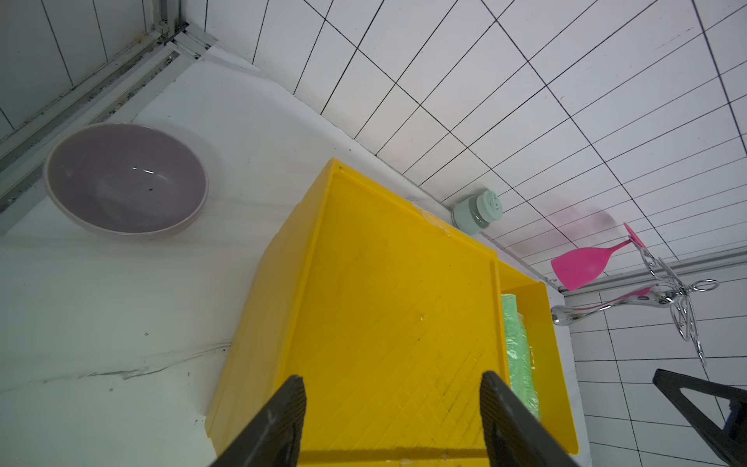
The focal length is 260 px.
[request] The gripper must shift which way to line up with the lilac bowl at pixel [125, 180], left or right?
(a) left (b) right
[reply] (a) left
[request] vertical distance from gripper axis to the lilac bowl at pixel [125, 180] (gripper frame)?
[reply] 0.008 m up
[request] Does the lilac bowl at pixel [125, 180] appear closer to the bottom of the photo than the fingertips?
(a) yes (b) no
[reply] (b) no
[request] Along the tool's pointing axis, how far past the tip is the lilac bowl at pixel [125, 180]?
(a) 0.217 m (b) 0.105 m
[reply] (a) 0.217 m
